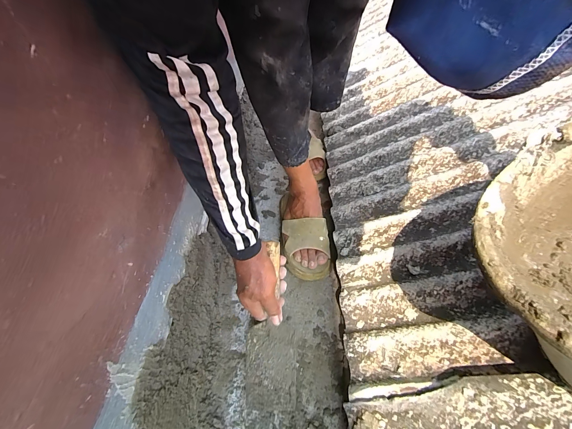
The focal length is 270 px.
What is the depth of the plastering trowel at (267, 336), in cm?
47.2
